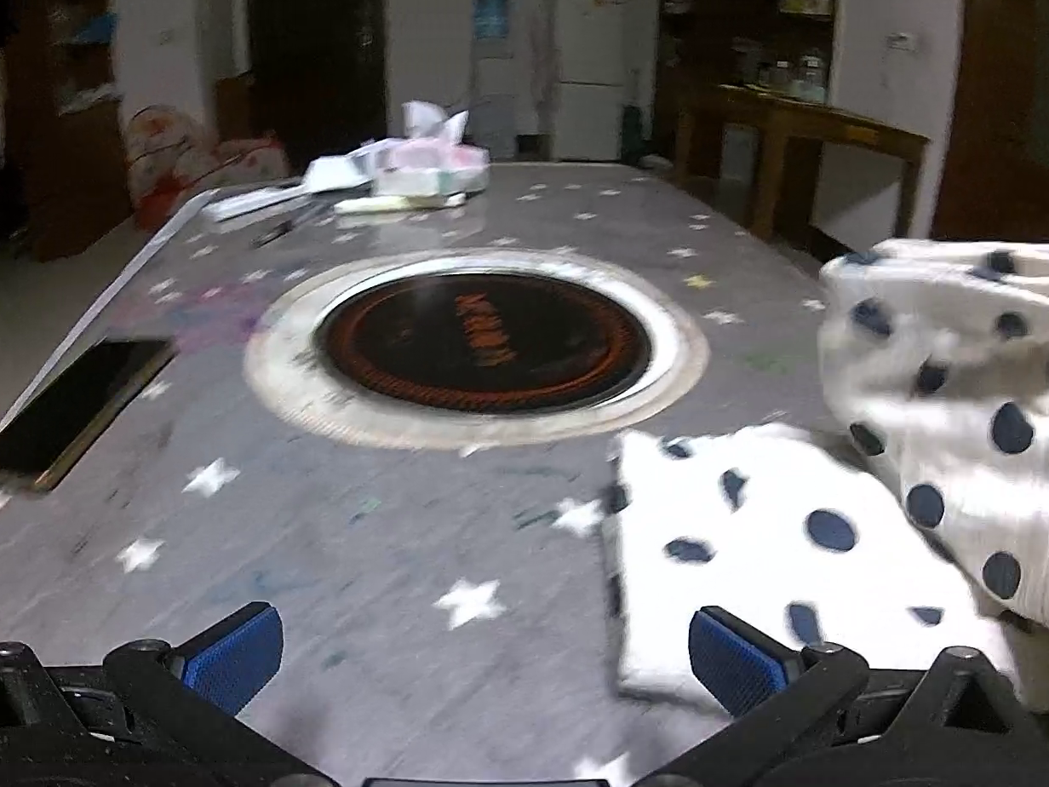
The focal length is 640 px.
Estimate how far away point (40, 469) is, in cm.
29.1
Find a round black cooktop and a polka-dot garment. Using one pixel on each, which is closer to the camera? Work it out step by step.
Round black cooktop: pixel (484, 343), depth ≈ 42.3 cm
Polka-dot garment: pixel (939, 339), depth ≈ 21.6 cm
Comparison: 21.6 < 42.3
Closer: polka-dot garment
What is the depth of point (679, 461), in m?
0.27
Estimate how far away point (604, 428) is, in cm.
33.7
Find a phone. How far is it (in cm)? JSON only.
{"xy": [49, 435], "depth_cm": 31.6}
